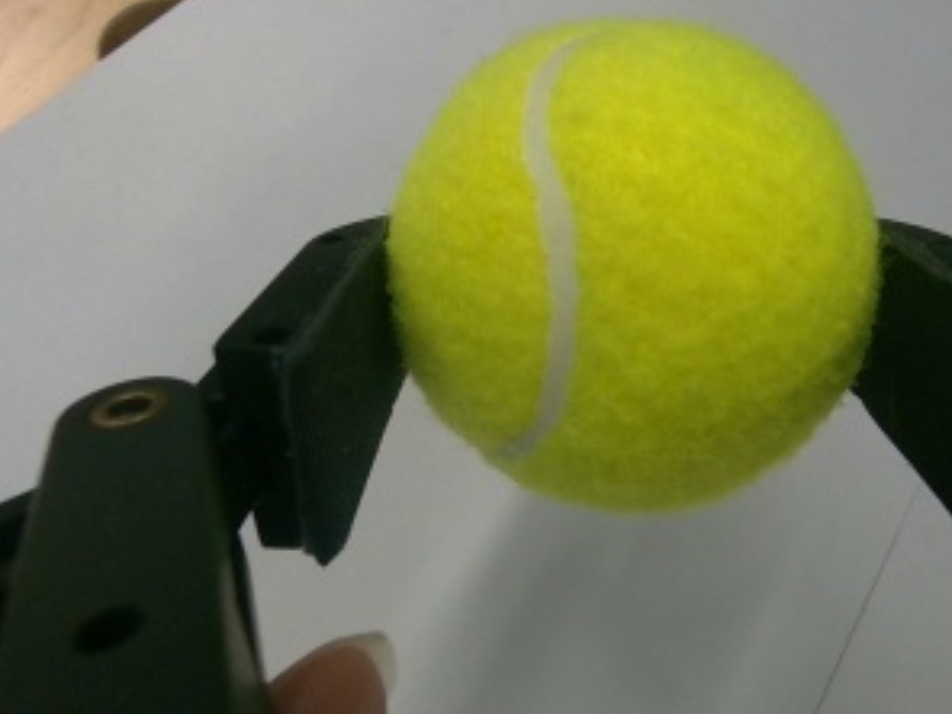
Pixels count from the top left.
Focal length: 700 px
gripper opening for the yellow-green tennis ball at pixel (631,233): 6.7 centimeters.
